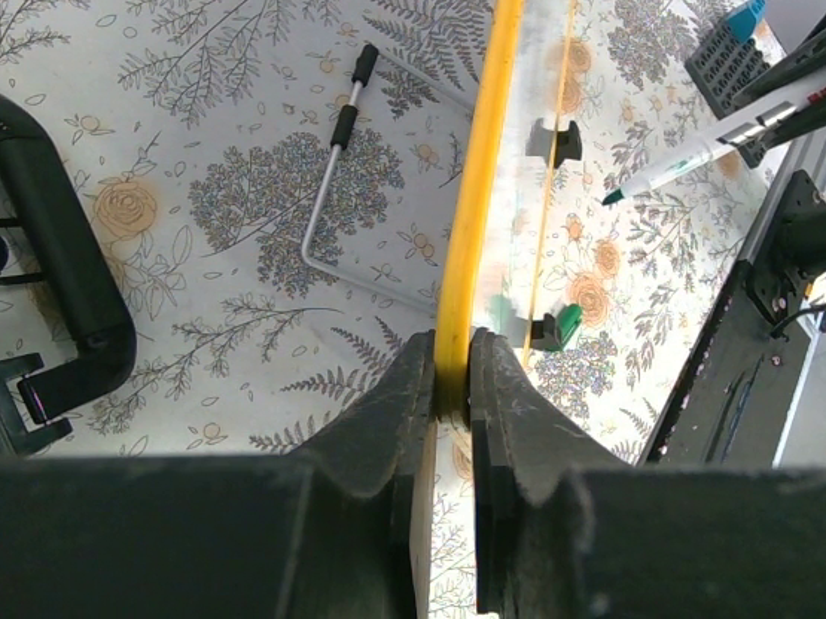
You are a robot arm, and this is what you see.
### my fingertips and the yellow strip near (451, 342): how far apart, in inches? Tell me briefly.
Measured at the fingertips, my distance to the yellow strip near (451, 342) is 1.1 in.

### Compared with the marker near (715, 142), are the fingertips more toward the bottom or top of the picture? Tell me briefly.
The fingertips are nearer the bottom of the picture than the marker near (715, 142).

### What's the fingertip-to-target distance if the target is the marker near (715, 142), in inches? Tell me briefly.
The marker near (715, 142) lies roughly 4.2 in from the fingertips.

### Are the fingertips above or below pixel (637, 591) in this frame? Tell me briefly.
In the frame, the fingertips are above pixel (637, 591).

